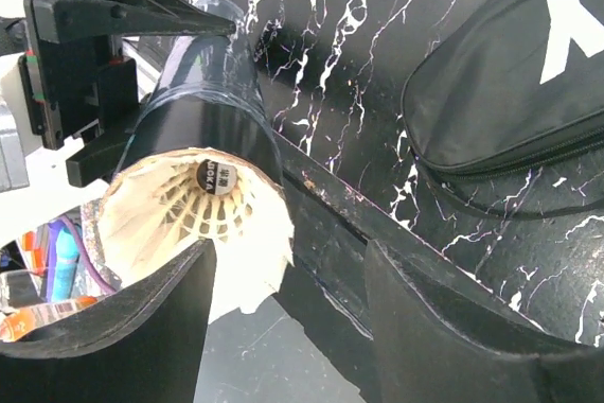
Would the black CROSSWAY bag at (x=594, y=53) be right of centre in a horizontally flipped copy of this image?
no

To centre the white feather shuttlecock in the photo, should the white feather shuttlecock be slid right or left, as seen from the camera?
right

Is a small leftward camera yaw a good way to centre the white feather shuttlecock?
yes

